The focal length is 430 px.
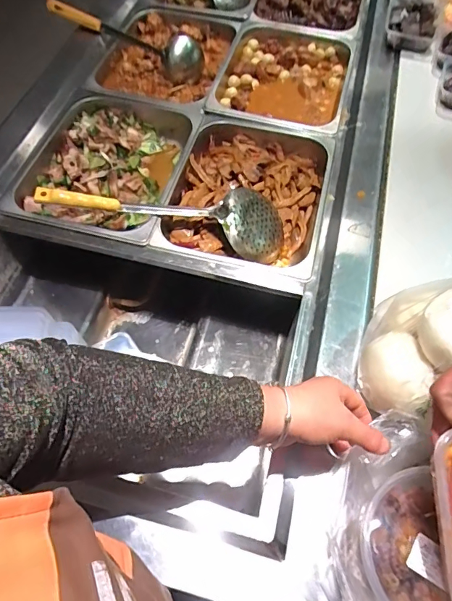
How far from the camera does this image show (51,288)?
792 millimetres

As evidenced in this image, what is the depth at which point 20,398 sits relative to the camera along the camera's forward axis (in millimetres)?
273

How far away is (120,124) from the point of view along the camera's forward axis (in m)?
0.814

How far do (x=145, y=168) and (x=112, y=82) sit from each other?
0.237m

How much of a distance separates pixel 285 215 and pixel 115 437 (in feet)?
1.699

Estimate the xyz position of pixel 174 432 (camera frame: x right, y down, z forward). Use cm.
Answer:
(-4.3, 11.3, 36.6)

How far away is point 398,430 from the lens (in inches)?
18.46

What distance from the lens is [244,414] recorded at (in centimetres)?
38.9

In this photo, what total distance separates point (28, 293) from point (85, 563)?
668 mm

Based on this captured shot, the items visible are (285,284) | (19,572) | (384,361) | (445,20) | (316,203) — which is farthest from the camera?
(445,20)

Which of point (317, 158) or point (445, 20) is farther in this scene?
point (445, 20)

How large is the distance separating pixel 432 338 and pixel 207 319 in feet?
1.371

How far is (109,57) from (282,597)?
0.976 metres

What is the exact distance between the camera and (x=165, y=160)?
2.682 feet

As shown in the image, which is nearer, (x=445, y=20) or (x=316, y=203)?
(x=316, y=203)

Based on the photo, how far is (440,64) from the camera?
2.788 ft

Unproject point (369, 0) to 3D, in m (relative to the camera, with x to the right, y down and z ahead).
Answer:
(0.348, -0.727, 1.040)

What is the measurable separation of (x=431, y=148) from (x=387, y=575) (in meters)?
0.668

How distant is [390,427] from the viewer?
471 mm

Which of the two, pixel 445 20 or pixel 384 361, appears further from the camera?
pixel 445 20

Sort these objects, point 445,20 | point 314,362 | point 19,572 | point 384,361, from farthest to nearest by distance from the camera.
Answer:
1. point 445,20
2. point 314,362
3. point 384,361
4. point 19,572

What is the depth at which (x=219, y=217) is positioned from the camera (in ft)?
2.219

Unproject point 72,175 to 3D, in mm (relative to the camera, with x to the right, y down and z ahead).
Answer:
(-270, -220, 755)
